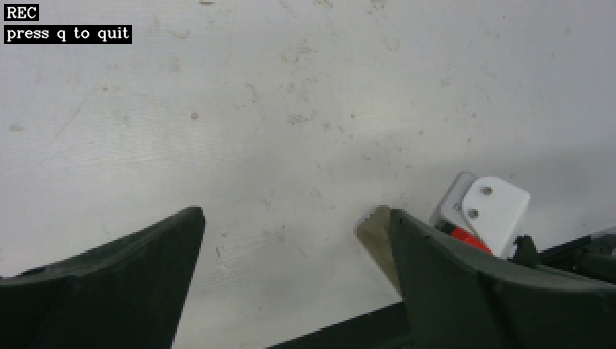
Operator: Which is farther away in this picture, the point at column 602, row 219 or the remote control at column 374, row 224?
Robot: the point at column 602, row 219
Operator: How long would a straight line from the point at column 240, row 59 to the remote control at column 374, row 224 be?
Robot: 8.7 inches
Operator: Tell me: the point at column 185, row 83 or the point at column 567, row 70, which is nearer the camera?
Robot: the point at column 185, row 83
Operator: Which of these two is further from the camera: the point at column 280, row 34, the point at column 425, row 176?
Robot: the point at column 425, row 176
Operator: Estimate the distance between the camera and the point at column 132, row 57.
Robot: 11.0 inches
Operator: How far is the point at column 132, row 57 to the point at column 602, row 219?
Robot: 27.3 inches
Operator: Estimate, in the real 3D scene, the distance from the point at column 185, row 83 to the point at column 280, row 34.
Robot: 4.3 inches
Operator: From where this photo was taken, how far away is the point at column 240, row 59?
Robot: 12.2 inches
